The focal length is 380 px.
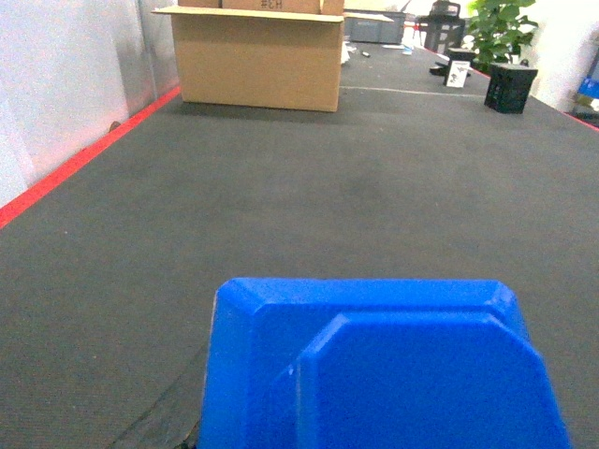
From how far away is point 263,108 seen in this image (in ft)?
3.593

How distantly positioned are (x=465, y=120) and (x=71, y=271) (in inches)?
42.74

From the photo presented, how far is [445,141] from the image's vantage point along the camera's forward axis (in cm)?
94.9

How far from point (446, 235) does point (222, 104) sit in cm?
80.7

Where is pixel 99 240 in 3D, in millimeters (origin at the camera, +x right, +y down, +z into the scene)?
(-285, 9, 516)

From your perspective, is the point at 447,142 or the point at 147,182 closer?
the point at 147,182

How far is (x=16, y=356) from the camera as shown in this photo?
35.2cm

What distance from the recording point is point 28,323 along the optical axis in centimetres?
38.7

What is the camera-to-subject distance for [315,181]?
708 mm

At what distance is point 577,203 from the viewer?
0.689 metres

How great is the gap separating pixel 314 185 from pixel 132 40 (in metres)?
0.698

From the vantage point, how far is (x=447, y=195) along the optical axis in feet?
2.252

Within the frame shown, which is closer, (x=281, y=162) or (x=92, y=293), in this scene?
(x=92, y=293)

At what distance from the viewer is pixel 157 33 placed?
114.7 centimetres

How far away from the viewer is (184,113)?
1027 millimetres

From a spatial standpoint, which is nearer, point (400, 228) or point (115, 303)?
point (115, 303)

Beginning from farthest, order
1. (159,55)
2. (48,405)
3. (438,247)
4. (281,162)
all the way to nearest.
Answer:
(159,55) → (281,162) → (438,247) → (48,405)

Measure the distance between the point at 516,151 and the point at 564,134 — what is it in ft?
0.869

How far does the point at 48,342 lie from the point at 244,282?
1.258 feet

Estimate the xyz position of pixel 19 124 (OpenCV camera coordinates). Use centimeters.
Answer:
(-47.9, -18.3, 62.5)

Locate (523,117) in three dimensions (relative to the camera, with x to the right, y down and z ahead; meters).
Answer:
(0.678, -0.370, 1.186)

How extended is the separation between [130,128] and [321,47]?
0.534 metres

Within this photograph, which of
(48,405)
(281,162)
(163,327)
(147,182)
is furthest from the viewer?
(281,162)
